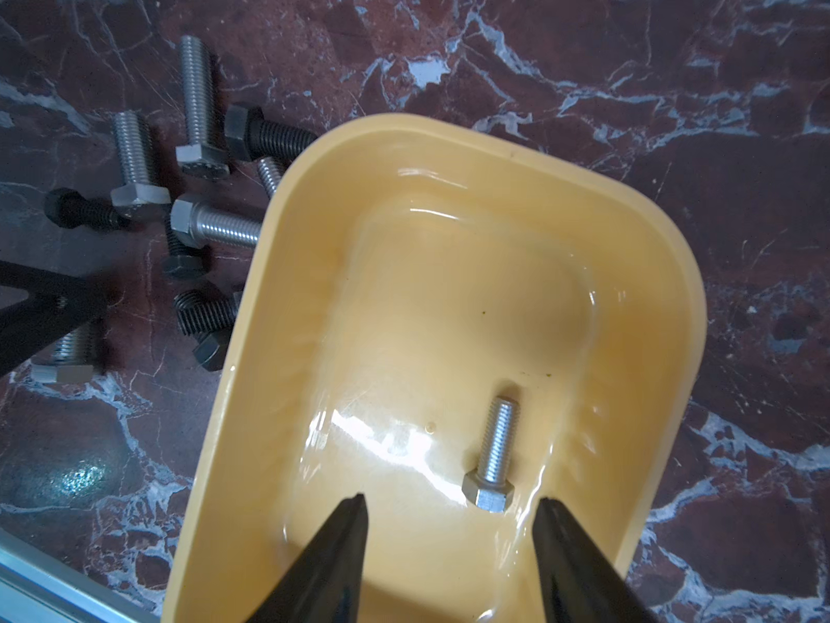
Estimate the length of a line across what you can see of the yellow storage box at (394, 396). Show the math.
Real size ~ 16.4 cm
Edge pixels: (228, 352), (663, 468)
Apparent size = sqrt((663 - 228)**2 + (468 - 352)**2) = 450 px
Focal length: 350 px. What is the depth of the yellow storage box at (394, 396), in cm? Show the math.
Distance = focal length * real size / apparent size = 350 * 16.4 / 450 = 12.8 cm
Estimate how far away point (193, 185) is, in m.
0.197
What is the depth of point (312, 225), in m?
0.148
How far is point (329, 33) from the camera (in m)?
0.188
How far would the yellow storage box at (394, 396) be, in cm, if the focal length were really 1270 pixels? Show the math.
Distance = focal length * real size / apparent size = 1270 * 16.4 / 450 = 46.3 cm
